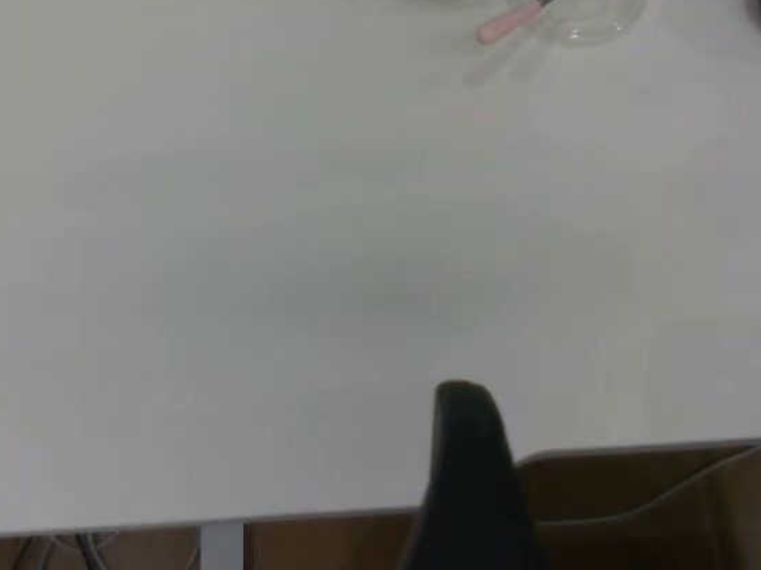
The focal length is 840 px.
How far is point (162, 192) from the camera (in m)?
0.548
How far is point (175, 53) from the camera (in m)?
0.592
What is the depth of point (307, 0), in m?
0.601
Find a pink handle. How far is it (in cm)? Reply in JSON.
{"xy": [507, 22], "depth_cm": 57.3}
